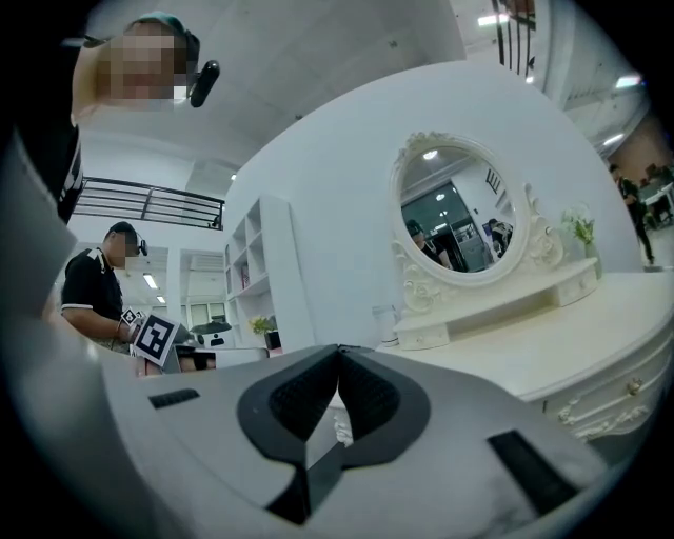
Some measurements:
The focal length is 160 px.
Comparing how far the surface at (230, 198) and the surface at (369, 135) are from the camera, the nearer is the surface at (369, 135).
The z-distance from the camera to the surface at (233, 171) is 388.0 centimeters.
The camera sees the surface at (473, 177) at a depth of 49.7 centimeters.
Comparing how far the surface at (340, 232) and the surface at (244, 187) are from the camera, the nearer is the surface at (340, 232).
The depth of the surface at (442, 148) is 55.0 centimeters.
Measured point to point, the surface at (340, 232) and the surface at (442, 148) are 68.3 centimeters apart.
